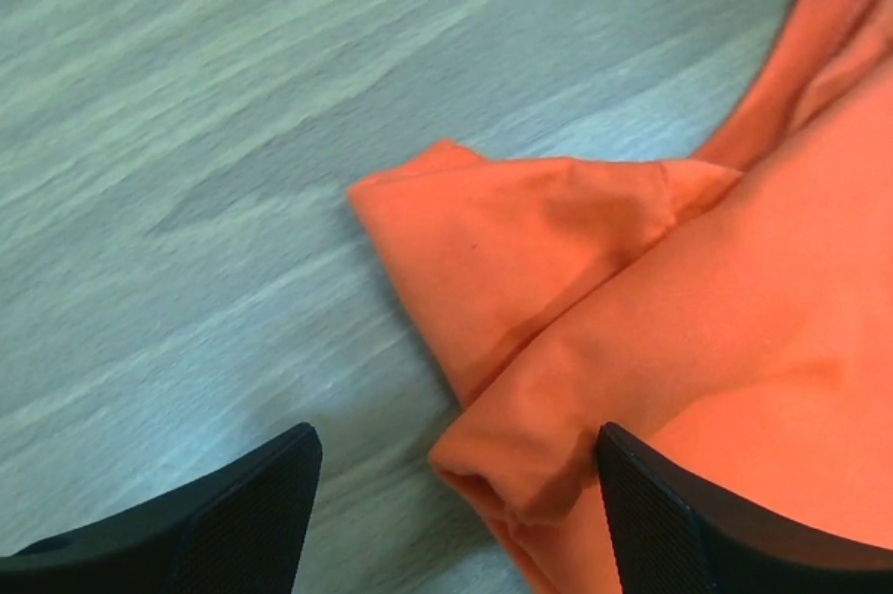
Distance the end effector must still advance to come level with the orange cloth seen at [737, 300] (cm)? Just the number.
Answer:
2.6
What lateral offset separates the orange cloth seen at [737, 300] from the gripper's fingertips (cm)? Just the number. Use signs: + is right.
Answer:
7.3
